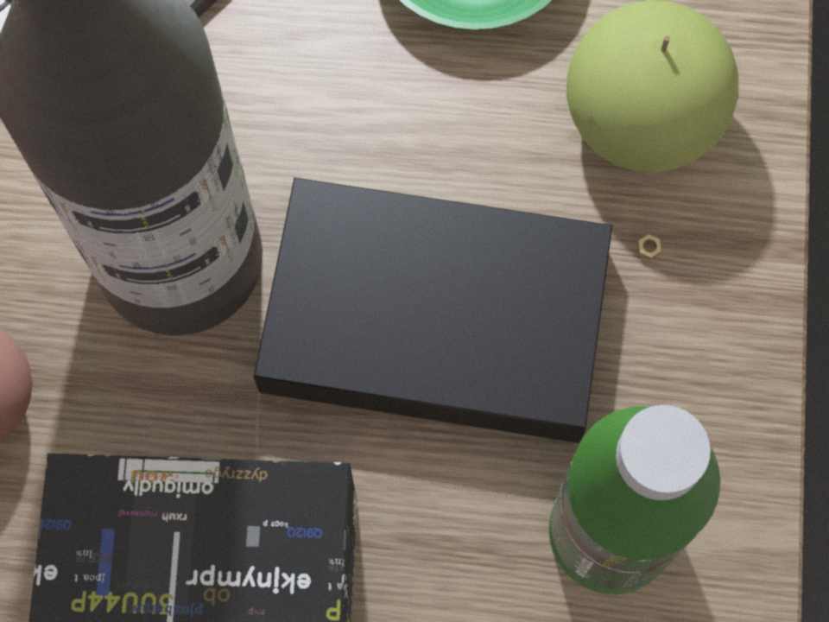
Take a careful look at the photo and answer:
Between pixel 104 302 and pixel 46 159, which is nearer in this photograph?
pixel 46 159

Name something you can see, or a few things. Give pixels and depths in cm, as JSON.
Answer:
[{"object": "box", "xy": [435, 310], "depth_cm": 67.6}]

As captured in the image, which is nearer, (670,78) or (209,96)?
(209,96)

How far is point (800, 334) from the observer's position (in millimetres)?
701

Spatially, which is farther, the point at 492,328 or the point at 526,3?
the point at 526,3

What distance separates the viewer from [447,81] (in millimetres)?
740

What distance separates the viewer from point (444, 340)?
2.203 feet

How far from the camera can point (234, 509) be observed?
0.602m

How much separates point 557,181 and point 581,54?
2.57 inches

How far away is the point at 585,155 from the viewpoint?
0.728m

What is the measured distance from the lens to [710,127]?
0.677m

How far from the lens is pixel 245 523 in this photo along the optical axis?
0.600m

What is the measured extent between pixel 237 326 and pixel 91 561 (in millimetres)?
145

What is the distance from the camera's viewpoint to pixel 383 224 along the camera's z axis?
0.689m

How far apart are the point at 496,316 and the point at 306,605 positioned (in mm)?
157

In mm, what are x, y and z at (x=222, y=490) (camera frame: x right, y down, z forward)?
(-74, 69, 604)

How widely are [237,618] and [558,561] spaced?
0.492 feet

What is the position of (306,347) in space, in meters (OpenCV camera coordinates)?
(-0.046, 0.016, 0.671)
